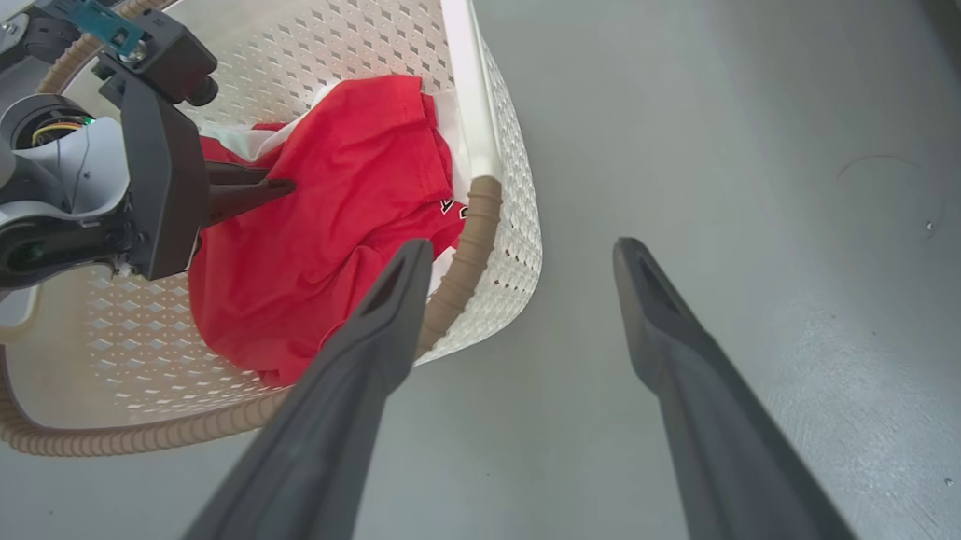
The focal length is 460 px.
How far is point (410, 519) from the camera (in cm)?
29.9
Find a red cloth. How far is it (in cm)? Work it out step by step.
Position in the image: (287, 266)
Edge pixels: (200, 332), (437, 130)
Size in pixels = √((437 - 200)² + (332 - 130)²) = 311 px
True size ≈ 20.9 cm
Depth = focal length × true size / size in pixels = 460 × 20.9 / 311 = 30.9 cm
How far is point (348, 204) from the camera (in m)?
0.30
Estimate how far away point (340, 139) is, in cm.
30.2
